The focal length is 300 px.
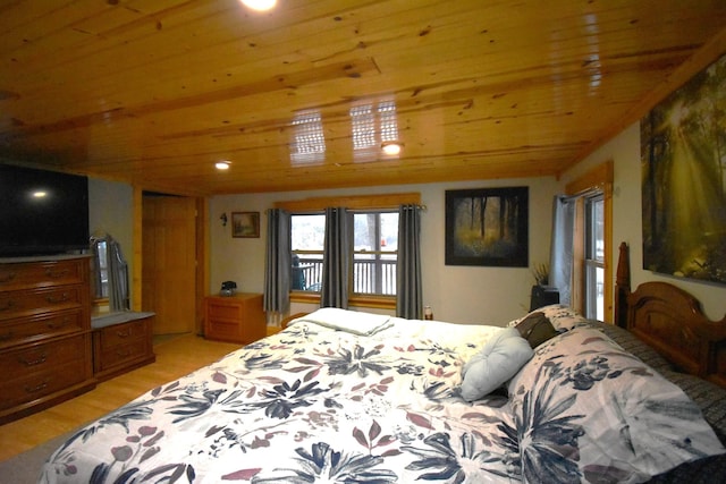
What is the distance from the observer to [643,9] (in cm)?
94

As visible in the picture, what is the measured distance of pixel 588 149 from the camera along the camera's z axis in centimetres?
236

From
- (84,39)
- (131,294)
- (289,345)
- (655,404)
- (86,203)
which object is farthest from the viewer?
(131,294)

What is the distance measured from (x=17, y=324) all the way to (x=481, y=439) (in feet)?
11.3

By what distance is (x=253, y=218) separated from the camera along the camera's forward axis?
457cm

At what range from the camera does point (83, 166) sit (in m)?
3.05

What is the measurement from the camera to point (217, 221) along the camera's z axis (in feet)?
15.7

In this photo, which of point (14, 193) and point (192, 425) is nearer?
point (192, 425)

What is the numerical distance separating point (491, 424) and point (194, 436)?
112 cm

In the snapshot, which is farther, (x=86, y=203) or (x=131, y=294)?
(x=131, y=294)

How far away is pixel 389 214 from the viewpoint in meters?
4.03

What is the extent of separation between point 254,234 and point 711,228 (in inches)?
179

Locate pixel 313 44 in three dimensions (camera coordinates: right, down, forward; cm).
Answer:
(-18, -73, 112)

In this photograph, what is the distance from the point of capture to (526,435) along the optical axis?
977 millimetres

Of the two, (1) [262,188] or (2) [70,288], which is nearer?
(2) [70,288]

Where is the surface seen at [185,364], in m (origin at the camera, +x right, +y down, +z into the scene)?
(-2.02, 1.40, 3.46)

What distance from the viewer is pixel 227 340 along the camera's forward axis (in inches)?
165

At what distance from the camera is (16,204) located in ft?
8.21

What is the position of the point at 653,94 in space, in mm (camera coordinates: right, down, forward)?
(1402, -711, 1463)

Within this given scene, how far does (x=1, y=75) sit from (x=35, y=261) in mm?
1856

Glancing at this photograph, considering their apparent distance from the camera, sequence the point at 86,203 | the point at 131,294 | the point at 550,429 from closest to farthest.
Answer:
the point at 550,429, the point at 86,203, the point at 131,294

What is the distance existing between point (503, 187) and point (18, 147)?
177 inches

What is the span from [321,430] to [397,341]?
105cm
